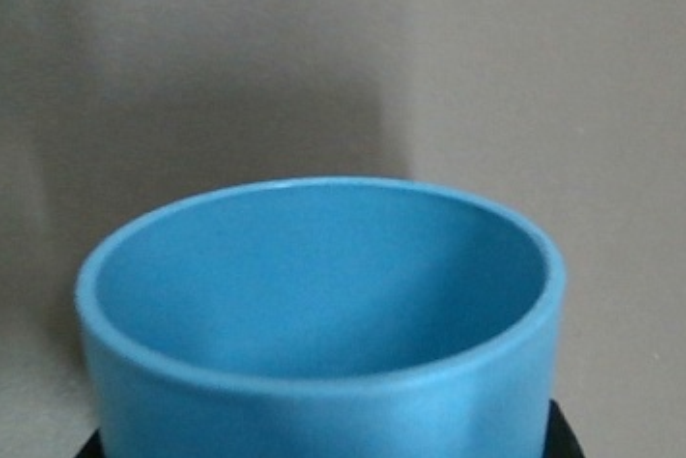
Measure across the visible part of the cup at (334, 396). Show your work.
Actual size ≈ 7.0 cm
Endpoints: (95, 396), (549, 396)
Size in the image = 549 - 95 = 454 px
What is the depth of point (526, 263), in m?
0.139
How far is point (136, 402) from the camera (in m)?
0.103
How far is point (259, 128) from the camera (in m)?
0.176
